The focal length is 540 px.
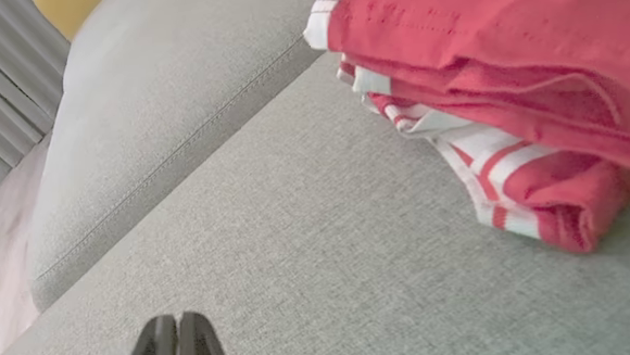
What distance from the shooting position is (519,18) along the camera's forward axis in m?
0.17

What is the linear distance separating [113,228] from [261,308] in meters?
0.41

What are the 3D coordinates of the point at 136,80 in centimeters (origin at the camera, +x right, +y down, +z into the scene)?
(-24.8, -13.9, 76.0)

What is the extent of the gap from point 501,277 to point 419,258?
29 millimetres

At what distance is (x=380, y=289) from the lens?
7.78 inches

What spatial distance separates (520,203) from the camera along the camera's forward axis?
0.18m

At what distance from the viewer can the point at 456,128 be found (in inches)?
8.78

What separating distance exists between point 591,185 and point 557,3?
1.92 inches

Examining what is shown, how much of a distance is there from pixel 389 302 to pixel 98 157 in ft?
1.81

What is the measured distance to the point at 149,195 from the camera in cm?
58.2

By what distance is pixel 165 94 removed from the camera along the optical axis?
652 millimetres

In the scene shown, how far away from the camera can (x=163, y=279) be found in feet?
0.94

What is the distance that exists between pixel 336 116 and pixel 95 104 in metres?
0.64

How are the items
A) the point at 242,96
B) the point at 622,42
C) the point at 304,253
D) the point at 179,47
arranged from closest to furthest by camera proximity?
the point at 622,42
the point at 304,253
the point at 242,96
the point at 179,47

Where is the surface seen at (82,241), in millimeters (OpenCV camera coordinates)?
(-264, 68, 582)

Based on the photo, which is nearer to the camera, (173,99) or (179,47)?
(173,99)

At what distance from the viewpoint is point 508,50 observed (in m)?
0.17

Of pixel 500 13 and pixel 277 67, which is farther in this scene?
pixel 277 67

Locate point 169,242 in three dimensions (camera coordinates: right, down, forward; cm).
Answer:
(-8.6, 3.8, 32.0)

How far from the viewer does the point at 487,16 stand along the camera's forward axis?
0.18m

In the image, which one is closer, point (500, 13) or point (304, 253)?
point (500, 13)

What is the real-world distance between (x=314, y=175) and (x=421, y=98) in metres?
0.08

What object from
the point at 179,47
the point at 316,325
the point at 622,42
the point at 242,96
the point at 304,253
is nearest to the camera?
the point at 622,42
